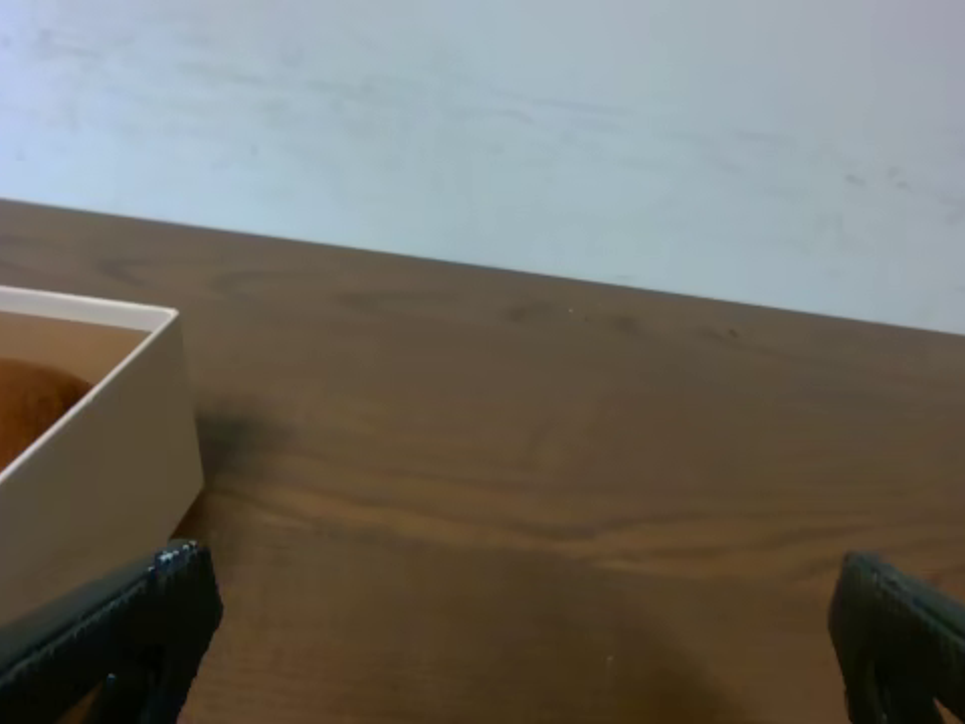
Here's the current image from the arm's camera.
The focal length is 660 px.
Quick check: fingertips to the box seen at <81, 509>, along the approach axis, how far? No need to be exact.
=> Approx. 0.11 m.
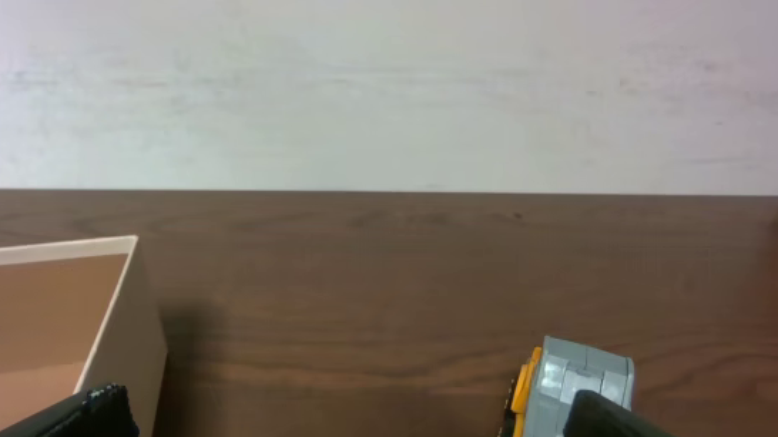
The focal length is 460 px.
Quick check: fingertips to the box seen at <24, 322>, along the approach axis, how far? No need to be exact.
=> Approx. 0.19 m.
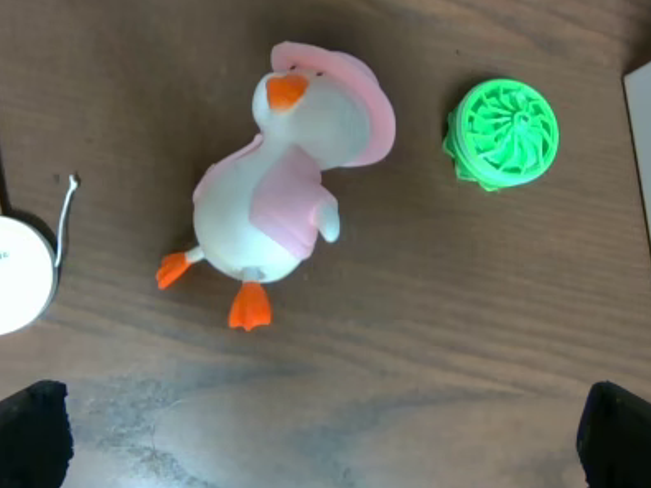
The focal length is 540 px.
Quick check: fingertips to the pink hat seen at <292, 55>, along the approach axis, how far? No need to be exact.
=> Approx. 0.16 m.
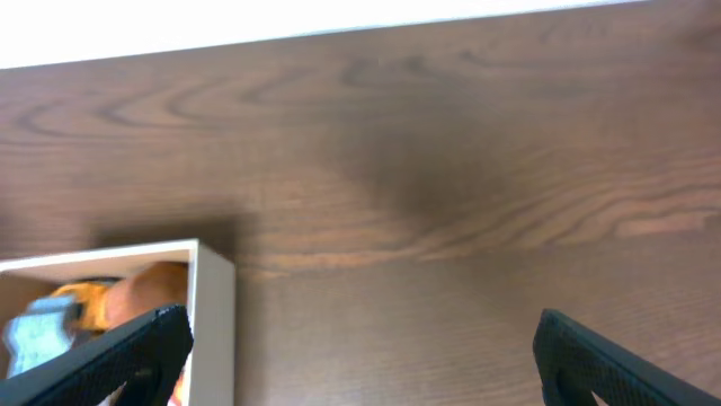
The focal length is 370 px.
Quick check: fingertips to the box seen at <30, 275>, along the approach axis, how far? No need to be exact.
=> Approx. 0.20 m.
